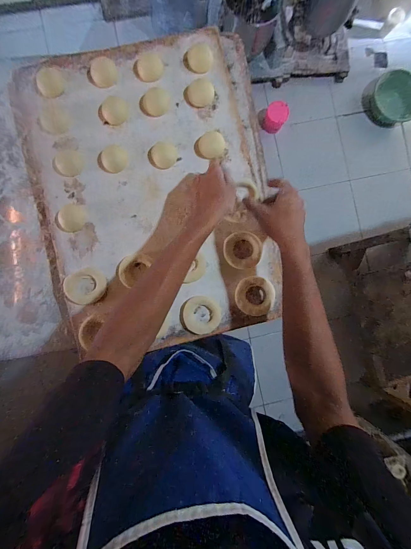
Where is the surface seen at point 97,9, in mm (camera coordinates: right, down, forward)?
(-628, -1538, 1439)

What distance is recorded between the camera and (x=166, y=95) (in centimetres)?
49.5

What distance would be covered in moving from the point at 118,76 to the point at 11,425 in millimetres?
719

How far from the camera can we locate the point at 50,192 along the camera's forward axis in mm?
484

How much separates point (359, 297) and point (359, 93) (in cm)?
127.7

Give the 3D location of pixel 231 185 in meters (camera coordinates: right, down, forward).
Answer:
(0.041, -0.143, 0.398)

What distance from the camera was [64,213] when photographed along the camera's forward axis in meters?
0.474

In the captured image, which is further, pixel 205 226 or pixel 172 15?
pixel 172 15

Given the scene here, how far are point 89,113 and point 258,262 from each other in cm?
44.2

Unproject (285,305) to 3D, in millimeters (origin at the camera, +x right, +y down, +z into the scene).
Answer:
(128, 49, 398)

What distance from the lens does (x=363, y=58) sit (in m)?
1.531

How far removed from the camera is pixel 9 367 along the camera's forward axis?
1.677 feet

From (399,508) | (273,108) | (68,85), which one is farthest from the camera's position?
(273,108)

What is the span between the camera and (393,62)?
1.744 metres

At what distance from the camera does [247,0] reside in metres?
1.178

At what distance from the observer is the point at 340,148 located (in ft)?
5.092

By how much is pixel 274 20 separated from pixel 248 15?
0.145 meters

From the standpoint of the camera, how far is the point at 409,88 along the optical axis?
1417 mm

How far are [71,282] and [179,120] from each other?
0.385 meters

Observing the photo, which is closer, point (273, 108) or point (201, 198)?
point (201, 198)

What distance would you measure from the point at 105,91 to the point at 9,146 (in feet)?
0.791

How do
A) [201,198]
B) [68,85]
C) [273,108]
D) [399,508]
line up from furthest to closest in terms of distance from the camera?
[273,108] > [68,85] > [201,198] > [399,508]

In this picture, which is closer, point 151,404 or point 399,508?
point 399,508
